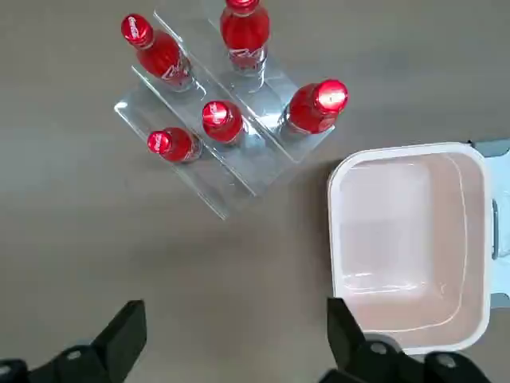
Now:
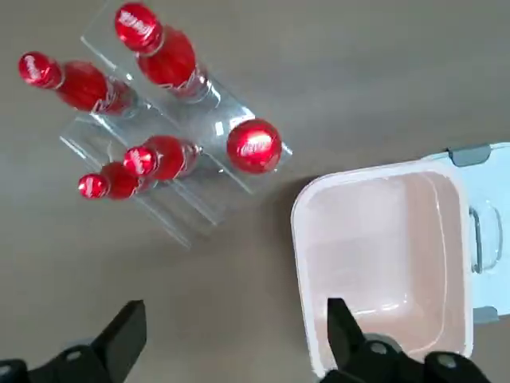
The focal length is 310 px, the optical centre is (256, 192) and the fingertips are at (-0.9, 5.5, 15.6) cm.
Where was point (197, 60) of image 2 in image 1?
[269, 34]
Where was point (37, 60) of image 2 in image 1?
[137, 21]
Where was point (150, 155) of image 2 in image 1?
[225, 110]
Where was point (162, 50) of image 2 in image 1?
[251, 16]
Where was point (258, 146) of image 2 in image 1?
[335, 98]
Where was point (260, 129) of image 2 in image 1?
[335, 85]
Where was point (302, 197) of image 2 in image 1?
[339, 171]
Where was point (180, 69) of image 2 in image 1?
[257, 37]
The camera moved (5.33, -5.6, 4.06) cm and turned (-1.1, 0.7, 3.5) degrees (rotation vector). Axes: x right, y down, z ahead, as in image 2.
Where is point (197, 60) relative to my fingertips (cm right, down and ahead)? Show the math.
Match in image 1: (269, 34)
Lens distortion: small
With the camera's turn undone = (269, 34) rotated by (1.1, -0.7, -3.5) degrees = (255, 26)
Shift in x = 255 - 197 = 58 px
Pixels from centre = 255 - 256 = -1 px
Depth = (focal length * move right - pixels from centre * move ahead) / shift = (310 * 5.33 - (-1) * 4.06) / 58 = (1652.3 - (-4.06)) / 58 = 1656.36 / 58 = 28.6 cm
Right of the camera = (x - centre x) * depth / focal length = (197 - 256) * 28.6 / 310 = -5.4 cm
Down from the camera = (y - centre y) * depth / focal length = (60 - 192) * 28.6 / 310 = -12.2 cm
From the fingertips = (right, down, depth) - fingertips = (-5.4, -12.2, 28.6) - (-0.9, 5.5, 15.6) = (-4.5, -17.7, 13.0) cm
Between the fingers? no
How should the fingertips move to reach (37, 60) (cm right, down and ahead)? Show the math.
Match in image 1: (137, 21)
Lens distortion: small
With the camera's turn undone = (137, 21) rotated by (1.1, -0.7, -3.5) degrees = (121, 20)
Shift in x = 121 - 37 = 84 px
Pixels from centre = 121 - 256 = -135 px
Depth = (focal length * move right - pixels from centre * move ahead) / shift = (310 * 5.33 - (-135) * 4.06) / 84 = (1652.3 - (-548.1)) / 84 = 2200.4 / 84 = 26.2 cm
Right of the camera: about -18.7 cm
Down from the camera: about -11.3 cm
From the fingertips = (right, down, depth) - fingertips = (-18.7, -11.3, 26.2) - (-0.9, 5.5, 15.6) = (-17.8, -16.8, 10.6) cm
Between the fingers? no
